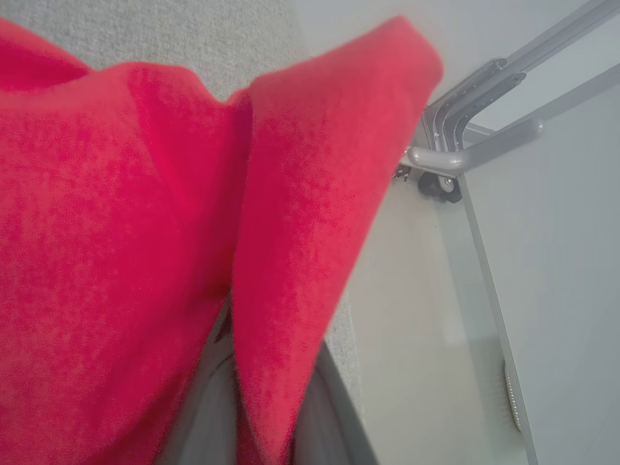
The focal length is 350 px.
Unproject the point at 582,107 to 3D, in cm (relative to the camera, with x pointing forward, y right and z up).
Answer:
(60.9, 43.1, 19.9)

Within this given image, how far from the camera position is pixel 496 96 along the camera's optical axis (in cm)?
72.1

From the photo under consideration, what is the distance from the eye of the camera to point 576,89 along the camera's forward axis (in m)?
0.623

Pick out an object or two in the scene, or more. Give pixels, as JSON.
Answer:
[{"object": "red garment", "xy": [16, 256]}]

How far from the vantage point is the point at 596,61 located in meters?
0.608

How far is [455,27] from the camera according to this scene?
0.690 m

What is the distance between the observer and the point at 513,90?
0.722 m

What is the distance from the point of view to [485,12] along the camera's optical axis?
0.681 m

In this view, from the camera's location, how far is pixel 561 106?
25.09 inches

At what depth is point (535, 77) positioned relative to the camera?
0.691 metres
